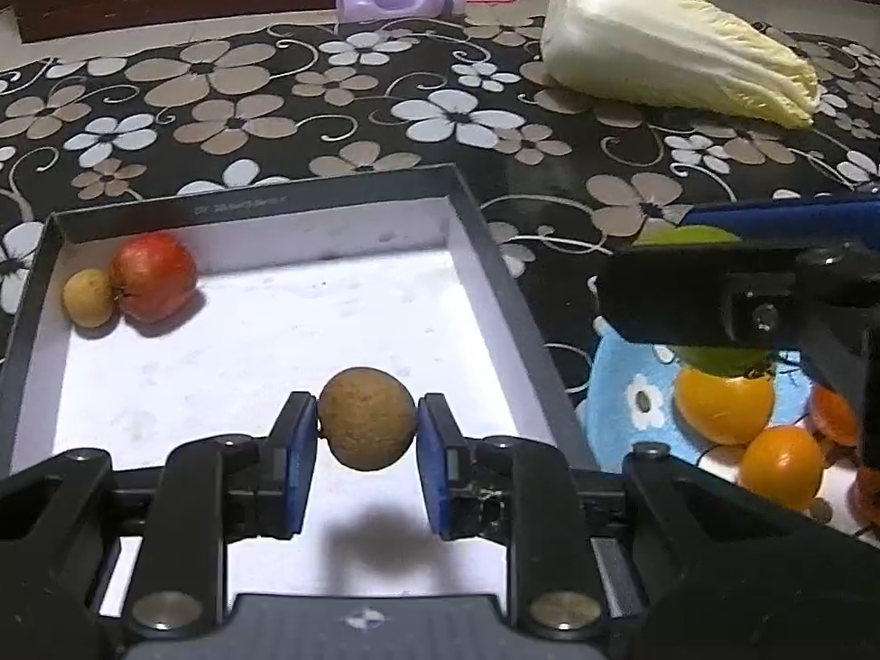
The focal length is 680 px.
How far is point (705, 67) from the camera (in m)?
0.373
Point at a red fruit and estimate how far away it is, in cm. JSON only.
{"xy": [151, 276], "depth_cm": 24.8}
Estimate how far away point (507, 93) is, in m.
0.421
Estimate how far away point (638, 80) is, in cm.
38.5
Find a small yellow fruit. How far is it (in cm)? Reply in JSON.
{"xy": [89, 297], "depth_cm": 25.1}
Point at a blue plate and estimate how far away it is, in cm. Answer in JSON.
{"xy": [618, 400], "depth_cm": 21.3}
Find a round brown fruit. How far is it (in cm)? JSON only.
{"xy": [367, 427], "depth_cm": 14.3}
